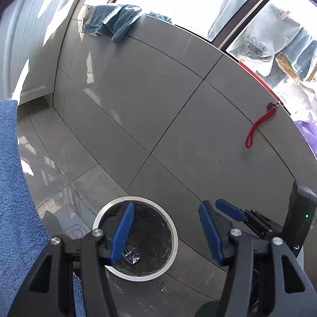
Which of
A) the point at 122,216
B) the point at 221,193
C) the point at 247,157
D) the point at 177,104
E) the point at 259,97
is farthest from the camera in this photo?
the point at 221,193

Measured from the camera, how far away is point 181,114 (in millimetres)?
387

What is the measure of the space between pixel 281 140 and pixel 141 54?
43.7cm

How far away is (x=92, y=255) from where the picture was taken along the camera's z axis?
0.058 m

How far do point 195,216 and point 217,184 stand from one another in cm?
19.5

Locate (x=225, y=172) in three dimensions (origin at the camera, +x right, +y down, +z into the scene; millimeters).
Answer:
(190, 39, 393)

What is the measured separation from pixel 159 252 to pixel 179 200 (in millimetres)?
209

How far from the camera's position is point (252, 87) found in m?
0.256

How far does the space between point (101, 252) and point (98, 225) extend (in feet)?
1.044

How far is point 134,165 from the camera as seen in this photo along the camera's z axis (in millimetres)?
592

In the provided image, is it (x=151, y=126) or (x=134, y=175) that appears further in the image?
(x=134, y=175)

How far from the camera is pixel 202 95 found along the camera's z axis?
333 mm

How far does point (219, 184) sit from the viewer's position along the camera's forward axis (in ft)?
1.385

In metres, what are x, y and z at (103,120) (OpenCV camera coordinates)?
(-0.226, -0.155, 0.571)

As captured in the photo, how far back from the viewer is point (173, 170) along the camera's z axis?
494mm

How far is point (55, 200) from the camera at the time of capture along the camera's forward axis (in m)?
0.526

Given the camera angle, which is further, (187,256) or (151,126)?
(187,256)
